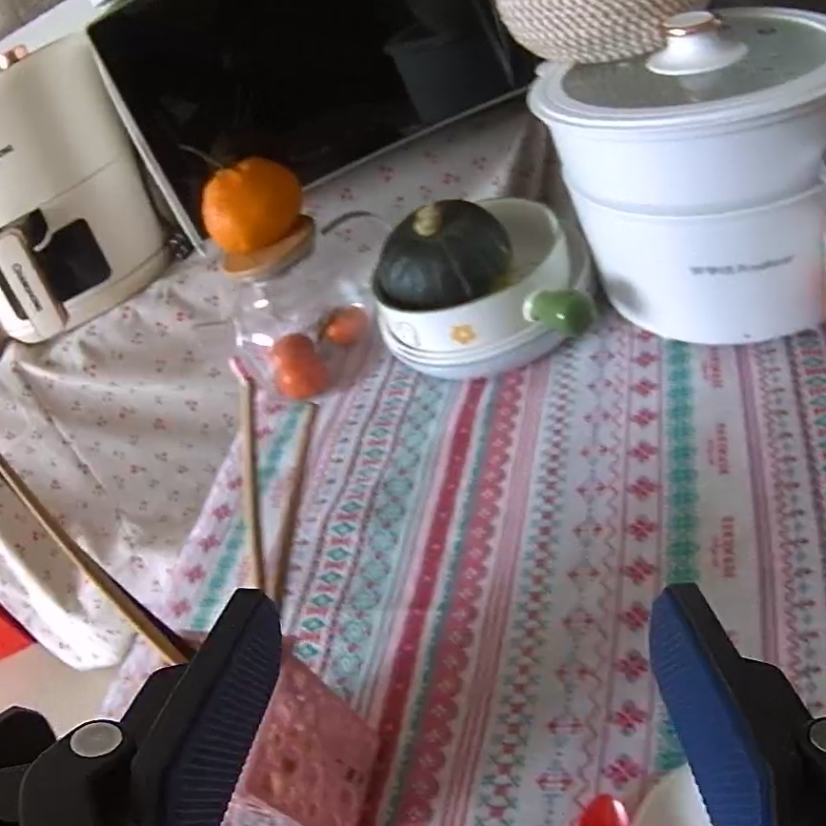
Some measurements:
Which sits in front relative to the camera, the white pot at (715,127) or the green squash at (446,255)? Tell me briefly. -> I'd say the white pot.
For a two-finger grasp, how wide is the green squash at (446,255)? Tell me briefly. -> About 10.2 cm, judging by the image.
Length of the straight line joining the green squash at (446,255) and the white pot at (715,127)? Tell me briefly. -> It's about 21.6 cm.
